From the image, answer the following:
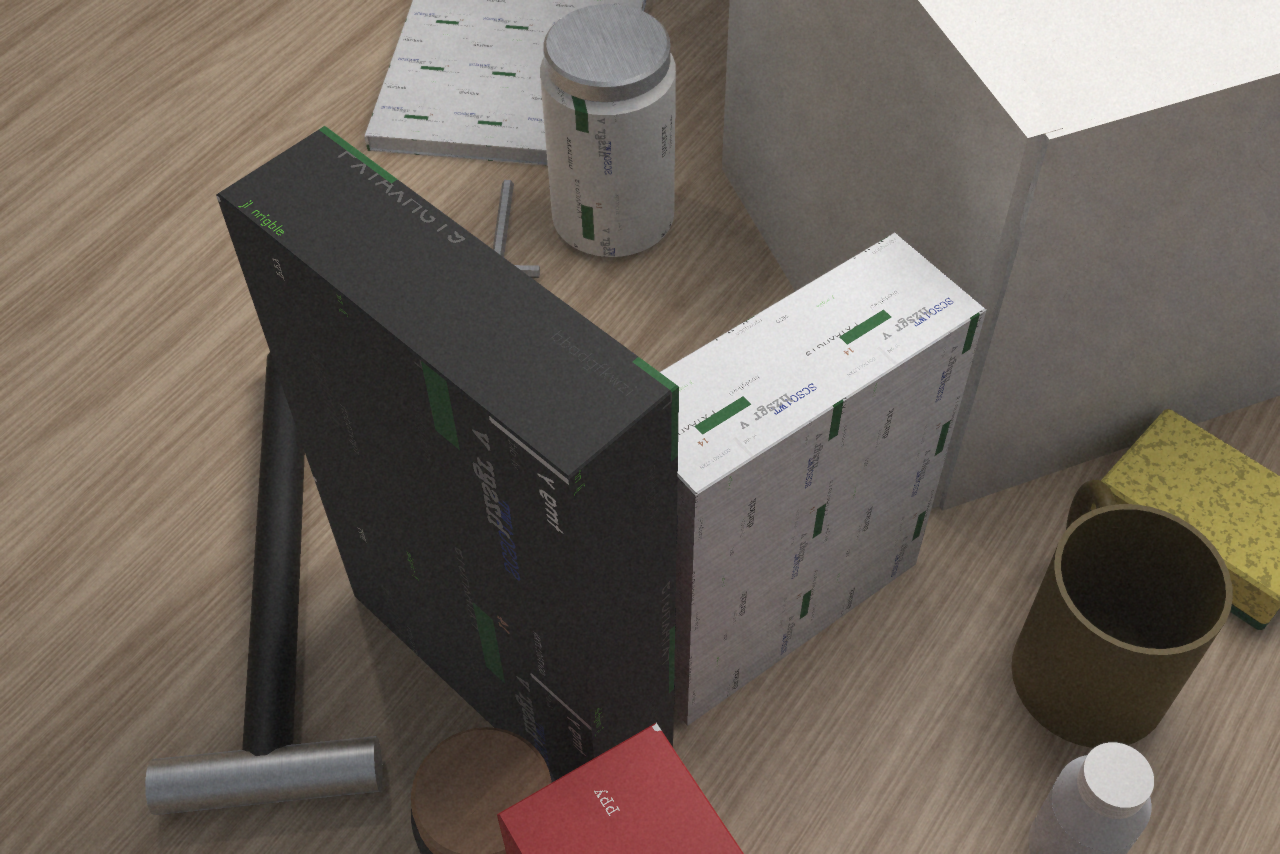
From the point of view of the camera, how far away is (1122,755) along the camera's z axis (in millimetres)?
630

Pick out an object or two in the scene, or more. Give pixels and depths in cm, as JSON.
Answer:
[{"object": "hex key", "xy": [503, 227], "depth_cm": 93.6}, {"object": "box", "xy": [810, 460], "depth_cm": 60.8}]

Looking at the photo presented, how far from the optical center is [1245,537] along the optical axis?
75.7cm

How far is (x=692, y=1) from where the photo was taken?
1084 millimetres

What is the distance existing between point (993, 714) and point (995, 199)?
0.272 meters

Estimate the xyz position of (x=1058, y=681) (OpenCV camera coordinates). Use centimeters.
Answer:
(20.3, 12.4, 69.6)

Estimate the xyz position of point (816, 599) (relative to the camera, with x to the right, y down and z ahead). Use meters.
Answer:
(0.090, 0.088, 0.727)

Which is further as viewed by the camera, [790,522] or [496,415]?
[790,522]

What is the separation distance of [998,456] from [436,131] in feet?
1.463

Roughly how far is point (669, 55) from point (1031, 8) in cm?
25.4

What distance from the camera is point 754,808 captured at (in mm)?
708

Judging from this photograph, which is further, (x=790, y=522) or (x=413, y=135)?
(x=413, y=135)

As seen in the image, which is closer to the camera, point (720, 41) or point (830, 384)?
point (830, 384)

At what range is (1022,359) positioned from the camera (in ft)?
2.341

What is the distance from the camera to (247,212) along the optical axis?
530mm

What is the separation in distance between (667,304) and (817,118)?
16.8cm

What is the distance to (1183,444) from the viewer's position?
0.793 metres

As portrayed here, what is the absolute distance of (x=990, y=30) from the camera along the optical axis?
0.627 metres
